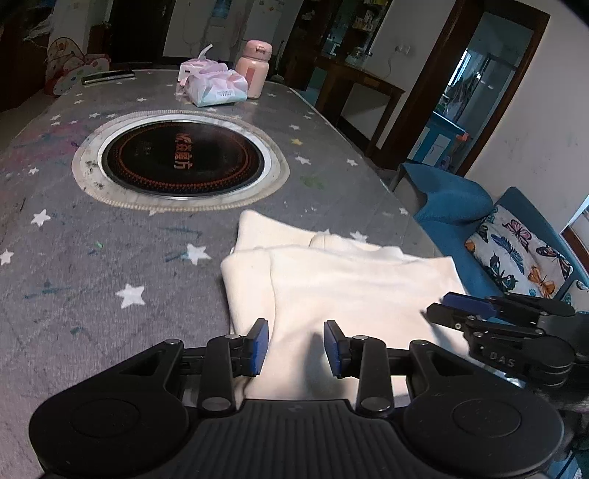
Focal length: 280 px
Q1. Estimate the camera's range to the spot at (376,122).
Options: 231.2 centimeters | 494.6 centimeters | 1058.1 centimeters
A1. 231.2 centimeters

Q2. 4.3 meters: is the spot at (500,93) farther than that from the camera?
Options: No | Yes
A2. No

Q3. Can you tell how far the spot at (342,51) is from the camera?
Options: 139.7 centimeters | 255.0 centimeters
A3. 255.0 centimeters

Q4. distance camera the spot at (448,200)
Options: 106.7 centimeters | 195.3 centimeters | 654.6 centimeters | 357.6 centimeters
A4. 106.7 centimeters

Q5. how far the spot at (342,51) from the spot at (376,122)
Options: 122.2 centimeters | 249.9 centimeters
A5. 122.2 centimeters

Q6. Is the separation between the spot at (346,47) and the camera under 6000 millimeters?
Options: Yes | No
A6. Yes

